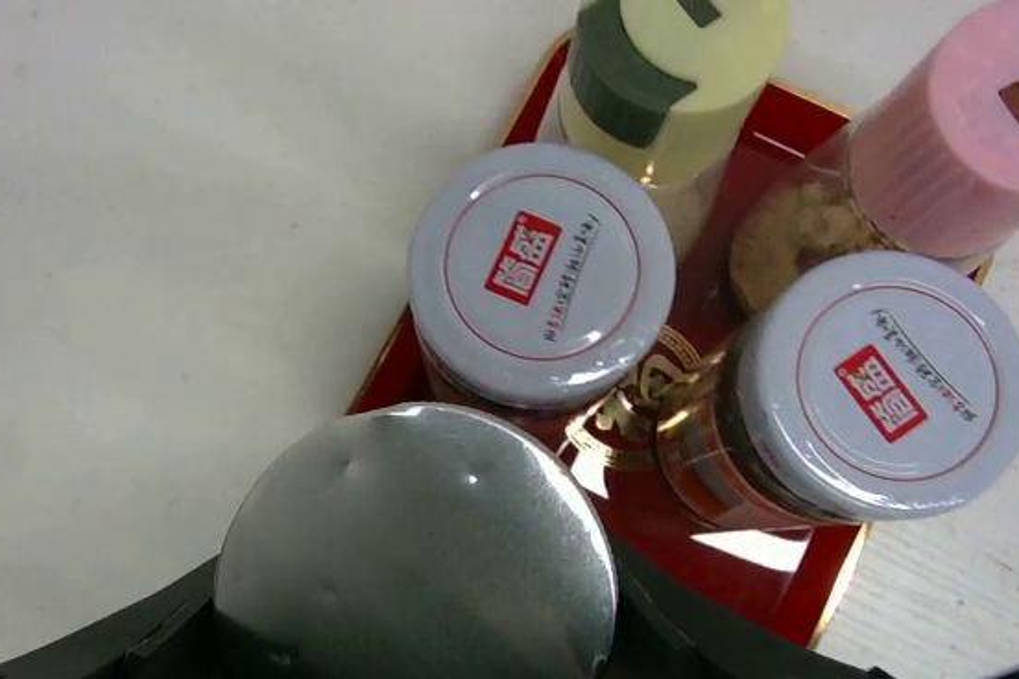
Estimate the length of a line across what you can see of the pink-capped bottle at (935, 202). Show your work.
Real size: about 4.6 cm
Opposite edges: (860, 117), (984, 257)
Size in the image = sqrt((984 - 860)^2 + (257 - 117)^2) = 187 px
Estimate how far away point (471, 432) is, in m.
0.102
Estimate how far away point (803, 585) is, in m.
0.241
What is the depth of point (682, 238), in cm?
22.2
